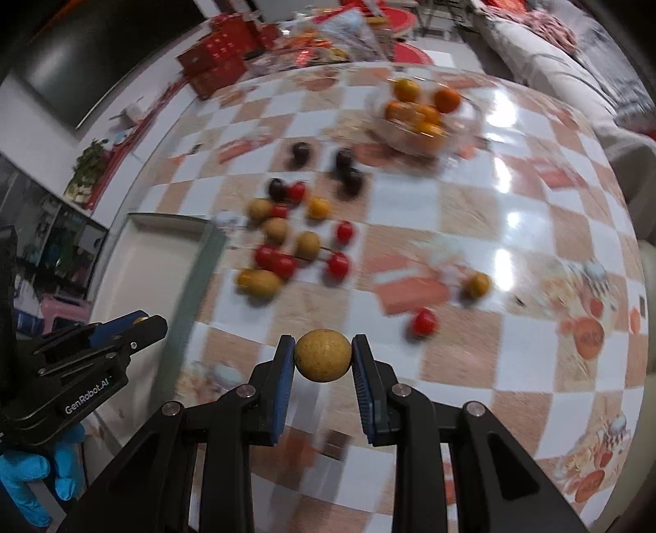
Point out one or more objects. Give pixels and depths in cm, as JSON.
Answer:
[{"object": "bench", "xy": [513, 254], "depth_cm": 18.1}, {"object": "tan round fruit", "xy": [323, 356], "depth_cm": 10.2}]

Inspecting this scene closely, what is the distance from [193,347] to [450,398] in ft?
0.803

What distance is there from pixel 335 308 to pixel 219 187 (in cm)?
22.9

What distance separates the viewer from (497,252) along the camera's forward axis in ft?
0.610

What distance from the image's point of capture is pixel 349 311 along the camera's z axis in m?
0.205

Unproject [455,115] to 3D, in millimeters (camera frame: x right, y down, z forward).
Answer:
(162, -201, 226)

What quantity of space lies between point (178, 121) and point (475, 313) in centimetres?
236.1

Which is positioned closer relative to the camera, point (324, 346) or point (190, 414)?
point (190, 414)

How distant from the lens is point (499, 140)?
0.220 meters

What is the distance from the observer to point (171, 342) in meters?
0.209

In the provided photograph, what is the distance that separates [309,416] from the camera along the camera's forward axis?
18.4 cm

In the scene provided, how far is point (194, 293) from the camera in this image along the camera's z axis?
0.230 metres

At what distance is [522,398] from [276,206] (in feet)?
0.942

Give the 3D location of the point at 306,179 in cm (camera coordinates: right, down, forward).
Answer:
(-1.8, -11.2, 26.6)

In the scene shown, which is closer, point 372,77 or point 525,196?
point 525,196

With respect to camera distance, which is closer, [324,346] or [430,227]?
[324,346]

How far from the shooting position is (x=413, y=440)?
5.1cm

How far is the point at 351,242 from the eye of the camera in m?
0.226
